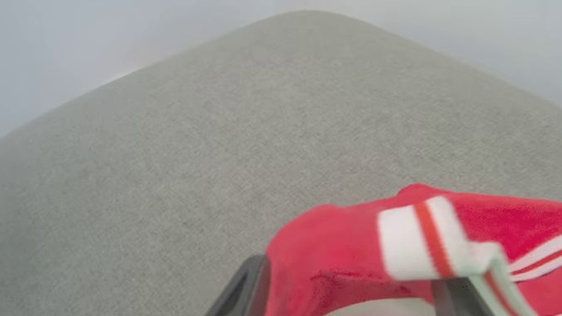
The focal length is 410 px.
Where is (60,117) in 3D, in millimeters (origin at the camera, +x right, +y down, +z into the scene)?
(-218, -39, 452)

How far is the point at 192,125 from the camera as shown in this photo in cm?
38.7

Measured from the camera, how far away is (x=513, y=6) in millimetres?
481

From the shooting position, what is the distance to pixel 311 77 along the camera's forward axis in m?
0.416

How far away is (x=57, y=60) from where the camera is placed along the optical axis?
0.846m

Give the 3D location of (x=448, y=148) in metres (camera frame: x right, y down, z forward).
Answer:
(0.130, -0.007, 0.307)

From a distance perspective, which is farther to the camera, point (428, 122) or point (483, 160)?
point (428, 122)

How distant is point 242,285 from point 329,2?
0.795 m

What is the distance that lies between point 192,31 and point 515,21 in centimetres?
67.6

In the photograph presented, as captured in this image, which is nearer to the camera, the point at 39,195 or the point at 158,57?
the point at 39,195

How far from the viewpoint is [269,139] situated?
13.77 inches

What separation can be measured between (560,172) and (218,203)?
10.01 inches

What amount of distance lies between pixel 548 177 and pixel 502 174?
3.4cm

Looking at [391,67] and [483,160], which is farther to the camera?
[391,67]

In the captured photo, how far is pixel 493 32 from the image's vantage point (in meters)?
0.519

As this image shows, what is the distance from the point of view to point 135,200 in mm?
332

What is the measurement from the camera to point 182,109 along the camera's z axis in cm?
41.3

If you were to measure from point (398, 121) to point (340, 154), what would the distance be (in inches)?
2.50

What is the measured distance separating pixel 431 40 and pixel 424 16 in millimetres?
37

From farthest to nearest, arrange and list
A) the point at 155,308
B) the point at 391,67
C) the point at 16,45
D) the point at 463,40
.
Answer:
the point at 16,45
the point at 463,40
the point at 391,67
the point at 155,308

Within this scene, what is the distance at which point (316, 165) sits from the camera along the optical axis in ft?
1.034

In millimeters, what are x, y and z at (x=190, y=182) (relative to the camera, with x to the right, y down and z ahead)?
(-68, 20, 330)

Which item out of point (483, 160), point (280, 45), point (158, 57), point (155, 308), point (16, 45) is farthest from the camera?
point (158, 57)
